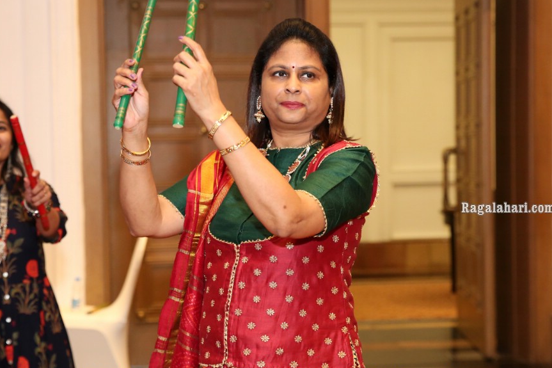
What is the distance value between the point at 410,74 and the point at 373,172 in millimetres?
6253

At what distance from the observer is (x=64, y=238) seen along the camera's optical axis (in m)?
3.99

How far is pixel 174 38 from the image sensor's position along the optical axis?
4.30 metres

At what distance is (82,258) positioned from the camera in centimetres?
403

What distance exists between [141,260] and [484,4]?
92.1 inches

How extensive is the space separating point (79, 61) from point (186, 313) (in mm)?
2671

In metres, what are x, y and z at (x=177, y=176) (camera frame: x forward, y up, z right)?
(4.36, 0.04, -0.56)

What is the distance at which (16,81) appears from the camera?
3.93 meters

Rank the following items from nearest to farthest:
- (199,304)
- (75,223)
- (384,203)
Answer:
(199,304) → (75,223) → (384,203)

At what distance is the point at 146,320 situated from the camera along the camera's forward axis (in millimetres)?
4373

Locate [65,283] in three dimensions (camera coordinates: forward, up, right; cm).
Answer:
(400, -52, -110)

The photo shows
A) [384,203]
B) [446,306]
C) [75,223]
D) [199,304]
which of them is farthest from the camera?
[384,203]

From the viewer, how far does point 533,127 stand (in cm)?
424

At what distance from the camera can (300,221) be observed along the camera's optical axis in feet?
4.09

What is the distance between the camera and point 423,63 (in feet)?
24.7

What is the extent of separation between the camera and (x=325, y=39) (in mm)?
1510

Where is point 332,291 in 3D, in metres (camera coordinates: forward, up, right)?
(1.50, -0.21, 0.11)

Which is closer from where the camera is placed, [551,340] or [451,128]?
[551,340]

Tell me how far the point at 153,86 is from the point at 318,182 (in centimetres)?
311

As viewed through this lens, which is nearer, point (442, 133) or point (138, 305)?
point (138, 305)

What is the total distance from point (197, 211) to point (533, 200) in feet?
10.1

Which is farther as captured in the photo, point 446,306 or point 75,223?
point 446,306

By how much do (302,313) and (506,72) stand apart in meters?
3.41
